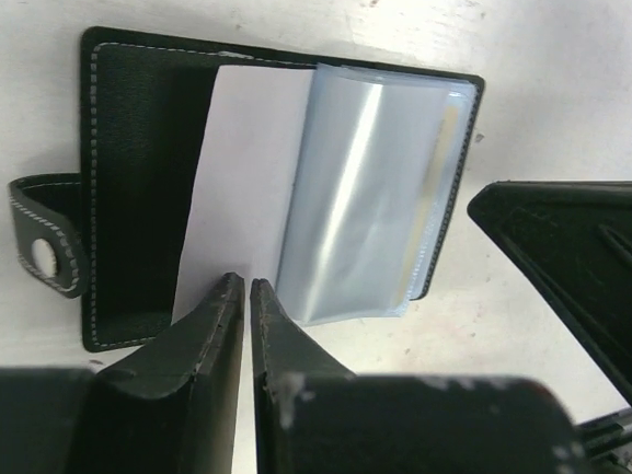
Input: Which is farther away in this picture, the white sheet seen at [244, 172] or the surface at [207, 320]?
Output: The white sheet seen at [244, 172].
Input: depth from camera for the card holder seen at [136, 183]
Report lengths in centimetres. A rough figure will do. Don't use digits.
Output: Fourteen centimetres.
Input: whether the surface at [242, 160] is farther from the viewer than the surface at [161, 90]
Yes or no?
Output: Yes.
